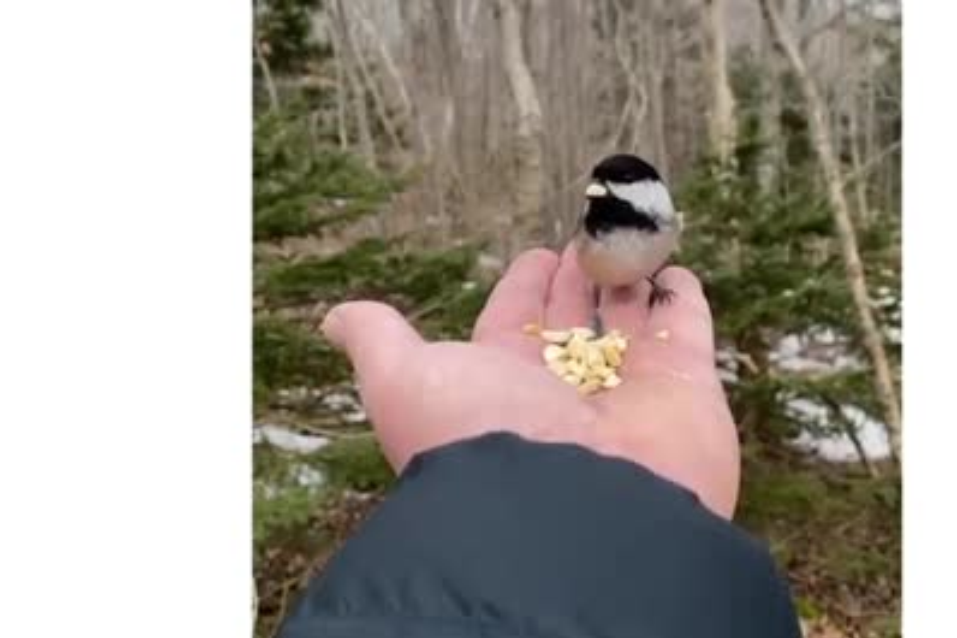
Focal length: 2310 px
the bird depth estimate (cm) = 97.8
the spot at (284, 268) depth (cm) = 101.8
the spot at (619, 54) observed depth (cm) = 99.9
